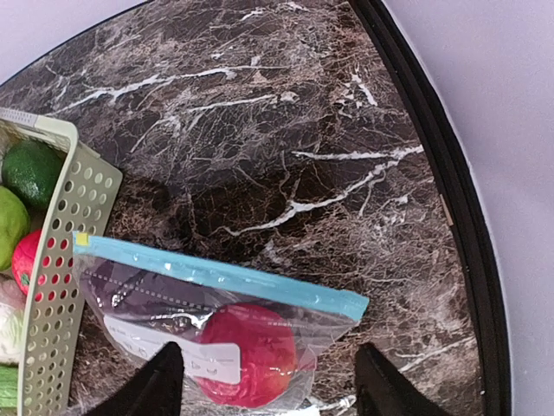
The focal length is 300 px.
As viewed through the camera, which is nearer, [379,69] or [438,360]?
[438,360]

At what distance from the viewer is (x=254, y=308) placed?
16.2 cm

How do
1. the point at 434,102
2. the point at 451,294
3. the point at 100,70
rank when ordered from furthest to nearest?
the point at 100,70 → the point at 434,102 → the point at 451,294

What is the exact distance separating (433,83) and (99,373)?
1.493 ft

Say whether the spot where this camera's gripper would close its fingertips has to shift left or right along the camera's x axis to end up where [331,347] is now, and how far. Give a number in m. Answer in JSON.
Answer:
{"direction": "right", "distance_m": 0.049}

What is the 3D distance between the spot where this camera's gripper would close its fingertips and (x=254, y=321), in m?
0.070

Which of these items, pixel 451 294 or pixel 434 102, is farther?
pixel 434 102

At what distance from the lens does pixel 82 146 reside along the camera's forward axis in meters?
0.184

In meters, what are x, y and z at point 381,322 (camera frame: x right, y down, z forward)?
(0.090, 0.091, 0.214)

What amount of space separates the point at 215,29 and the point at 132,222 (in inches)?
8.74

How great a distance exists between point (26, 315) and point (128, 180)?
0.152m

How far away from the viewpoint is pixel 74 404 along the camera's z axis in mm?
220

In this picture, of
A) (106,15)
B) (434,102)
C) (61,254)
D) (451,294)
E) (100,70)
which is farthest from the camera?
(106,15)

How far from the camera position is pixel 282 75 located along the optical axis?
26.3 cm

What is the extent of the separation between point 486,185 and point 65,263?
0.378 m

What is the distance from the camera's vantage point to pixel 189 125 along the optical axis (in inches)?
10.32

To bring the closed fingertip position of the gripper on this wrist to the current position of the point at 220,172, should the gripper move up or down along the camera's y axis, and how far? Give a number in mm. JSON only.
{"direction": "up", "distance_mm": 82}

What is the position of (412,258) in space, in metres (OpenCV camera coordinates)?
(0.117, 0.041, 0.221)

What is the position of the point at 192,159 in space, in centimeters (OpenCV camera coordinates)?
(-6.7, -4.3, 25.5)

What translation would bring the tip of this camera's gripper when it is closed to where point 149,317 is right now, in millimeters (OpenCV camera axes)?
(-72, 13, 66)

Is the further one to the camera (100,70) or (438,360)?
(100,70)

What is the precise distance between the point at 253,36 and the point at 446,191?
0.245m

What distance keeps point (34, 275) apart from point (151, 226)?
0.365 feet

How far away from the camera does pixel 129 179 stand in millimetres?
258

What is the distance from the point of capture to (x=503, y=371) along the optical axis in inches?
7.86

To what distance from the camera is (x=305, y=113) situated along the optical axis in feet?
0.832

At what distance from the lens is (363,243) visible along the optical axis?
227 millimetres
